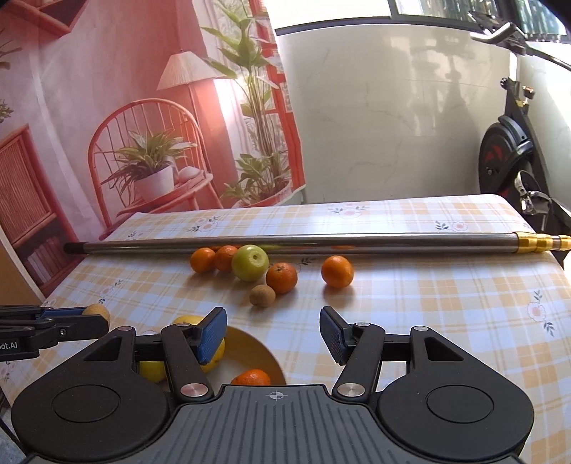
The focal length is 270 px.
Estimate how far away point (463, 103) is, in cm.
94.7
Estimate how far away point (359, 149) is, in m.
1.276
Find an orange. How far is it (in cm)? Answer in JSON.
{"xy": [338, 273], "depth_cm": 29.2}
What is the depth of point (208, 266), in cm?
37.4
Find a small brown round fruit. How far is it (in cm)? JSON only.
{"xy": [262, 295], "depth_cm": 29.8}
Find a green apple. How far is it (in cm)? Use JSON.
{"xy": [250, 261], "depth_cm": 32.7}
